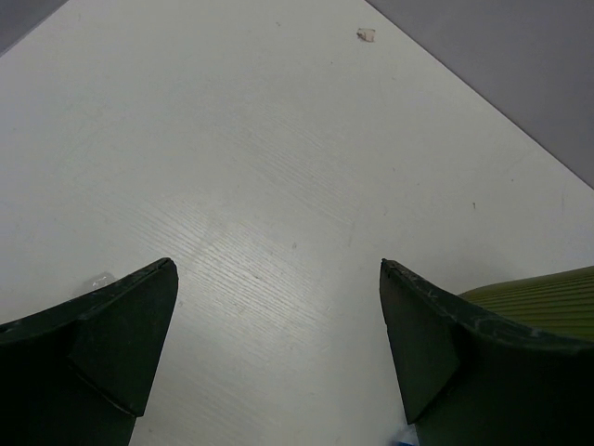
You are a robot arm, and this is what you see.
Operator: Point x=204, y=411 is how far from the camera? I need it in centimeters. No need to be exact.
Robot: 31 cm
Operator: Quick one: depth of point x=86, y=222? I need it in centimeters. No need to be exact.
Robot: 32 cm
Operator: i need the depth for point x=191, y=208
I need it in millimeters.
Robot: 350 mm
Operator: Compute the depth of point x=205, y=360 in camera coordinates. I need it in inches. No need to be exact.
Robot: 13 in
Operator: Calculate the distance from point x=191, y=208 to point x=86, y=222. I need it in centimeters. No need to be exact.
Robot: 9 cm
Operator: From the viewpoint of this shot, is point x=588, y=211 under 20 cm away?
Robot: no
